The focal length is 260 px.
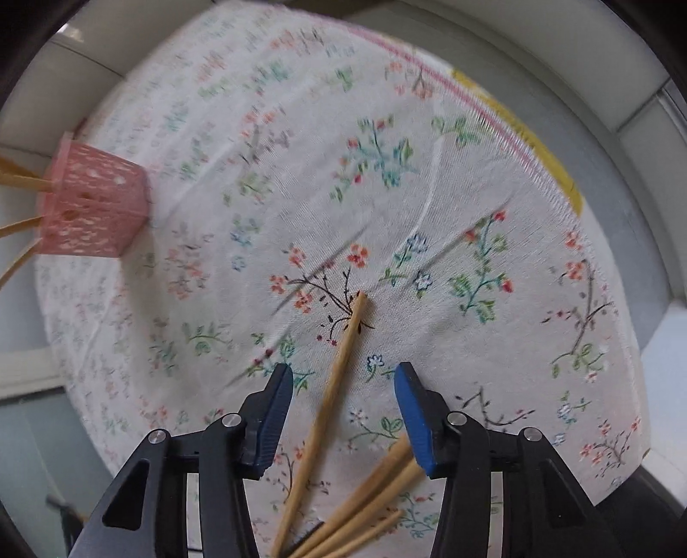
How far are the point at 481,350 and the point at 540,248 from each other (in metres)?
0.058

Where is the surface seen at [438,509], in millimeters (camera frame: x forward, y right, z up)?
(114, 56, -124)

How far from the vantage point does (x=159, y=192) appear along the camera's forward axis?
165 millimetres

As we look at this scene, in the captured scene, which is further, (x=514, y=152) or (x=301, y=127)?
(x=301, y=127)

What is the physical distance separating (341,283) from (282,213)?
51mm

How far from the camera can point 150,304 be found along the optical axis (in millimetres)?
165

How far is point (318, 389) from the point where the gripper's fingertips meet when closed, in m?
0.017

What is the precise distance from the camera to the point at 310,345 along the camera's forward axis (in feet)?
0.433

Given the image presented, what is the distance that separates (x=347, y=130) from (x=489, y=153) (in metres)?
0.077

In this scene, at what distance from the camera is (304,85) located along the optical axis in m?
0.131

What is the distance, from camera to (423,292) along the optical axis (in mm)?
117

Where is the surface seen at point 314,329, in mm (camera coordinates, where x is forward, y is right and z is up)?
(131, -15, -14)

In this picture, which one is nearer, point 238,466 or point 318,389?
point 238,466

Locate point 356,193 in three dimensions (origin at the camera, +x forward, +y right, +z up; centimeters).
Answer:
(12.4, 0.6, 5.4)

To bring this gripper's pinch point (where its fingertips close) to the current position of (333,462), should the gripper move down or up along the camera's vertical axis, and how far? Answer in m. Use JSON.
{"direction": "down", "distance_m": 0.054}

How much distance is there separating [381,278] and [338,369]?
1.93 inches

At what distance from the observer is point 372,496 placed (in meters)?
0.124

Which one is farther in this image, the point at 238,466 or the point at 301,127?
the point at 301,127

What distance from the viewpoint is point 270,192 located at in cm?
13.7

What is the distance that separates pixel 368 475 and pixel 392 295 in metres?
0.101

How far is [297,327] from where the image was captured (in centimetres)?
13.3

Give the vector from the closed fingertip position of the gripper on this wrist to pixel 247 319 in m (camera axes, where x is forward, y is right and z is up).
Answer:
(0.012, -0.056, 0.027)

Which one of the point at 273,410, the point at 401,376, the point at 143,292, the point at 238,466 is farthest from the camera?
the point at 143,292

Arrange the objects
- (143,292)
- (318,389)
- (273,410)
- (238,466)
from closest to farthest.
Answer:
(238,466), (273,410), (318,389), (143,292)

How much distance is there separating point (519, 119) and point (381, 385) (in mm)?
165

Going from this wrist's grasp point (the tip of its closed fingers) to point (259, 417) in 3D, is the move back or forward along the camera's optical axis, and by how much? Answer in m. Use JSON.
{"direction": "back", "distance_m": 0.050}

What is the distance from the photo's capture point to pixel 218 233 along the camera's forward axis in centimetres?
14.6
